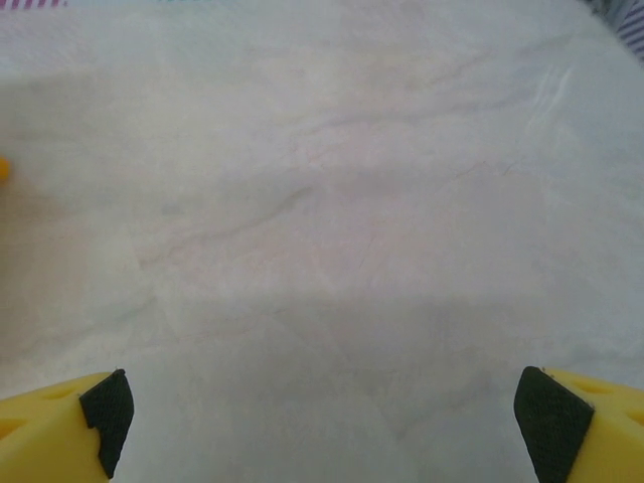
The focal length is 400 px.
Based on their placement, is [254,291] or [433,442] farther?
[254,291]

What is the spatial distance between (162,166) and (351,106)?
12.4cm

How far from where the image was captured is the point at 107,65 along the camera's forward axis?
0.962 feet

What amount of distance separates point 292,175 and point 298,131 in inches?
1.48

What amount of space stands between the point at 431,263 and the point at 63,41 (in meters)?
0.336

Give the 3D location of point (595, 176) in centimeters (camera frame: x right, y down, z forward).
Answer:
(15.3, -3.6, 21.5)

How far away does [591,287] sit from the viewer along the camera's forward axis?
17.7 cm

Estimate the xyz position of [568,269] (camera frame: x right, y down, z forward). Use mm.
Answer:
(117, 12, 183)

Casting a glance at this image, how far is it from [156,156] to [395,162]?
14.1 centimetres

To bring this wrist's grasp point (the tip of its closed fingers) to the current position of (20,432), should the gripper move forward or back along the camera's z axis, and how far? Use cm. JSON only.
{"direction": "back", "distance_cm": 2.9}

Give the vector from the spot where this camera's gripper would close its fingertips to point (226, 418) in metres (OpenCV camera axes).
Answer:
(-0.036, 0.032, 0.057)

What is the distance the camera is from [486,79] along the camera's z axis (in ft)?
0.884

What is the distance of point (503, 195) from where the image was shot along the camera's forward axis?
210mm

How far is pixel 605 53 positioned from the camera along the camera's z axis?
284mm

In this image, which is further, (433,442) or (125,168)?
(125,168)

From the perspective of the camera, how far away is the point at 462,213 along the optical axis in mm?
203

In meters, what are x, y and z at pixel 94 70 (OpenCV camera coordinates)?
(-0.165, -0.127, 0.290)

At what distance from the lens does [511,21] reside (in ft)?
1.029

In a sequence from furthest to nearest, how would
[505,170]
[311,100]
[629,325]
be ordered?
[311,100] → [505,170] → [629,325]

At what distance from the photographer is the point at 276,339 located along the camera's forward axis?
16.7 centimetres

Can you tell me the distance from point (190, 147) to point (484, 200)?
0.171 metres

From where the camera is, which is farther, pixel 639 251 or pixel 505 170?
pixel 505 170

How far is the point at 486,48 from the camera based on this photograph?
0.292 m

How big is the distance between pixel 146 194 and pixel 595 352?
0.745ft

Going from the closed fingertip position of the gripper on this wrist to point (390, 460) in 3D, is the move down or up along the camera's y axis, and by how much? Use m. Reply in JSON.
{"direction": "down", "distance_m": 0.043}

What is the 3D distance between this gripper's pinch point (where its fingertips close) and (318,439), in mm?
64

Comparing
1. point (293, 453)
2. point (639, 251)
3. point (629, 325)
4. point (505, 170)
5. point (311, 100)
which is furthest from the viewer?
point (311, 100)
